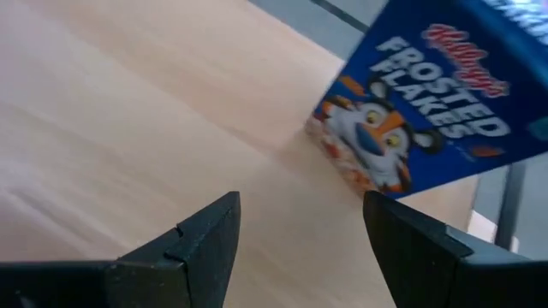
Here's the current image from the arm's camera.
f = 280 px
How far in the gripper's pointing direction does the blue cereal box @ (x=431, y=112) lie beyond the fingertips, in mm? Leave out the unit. 14
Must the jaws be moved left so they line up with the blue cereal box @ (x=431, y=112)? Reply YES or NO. NO
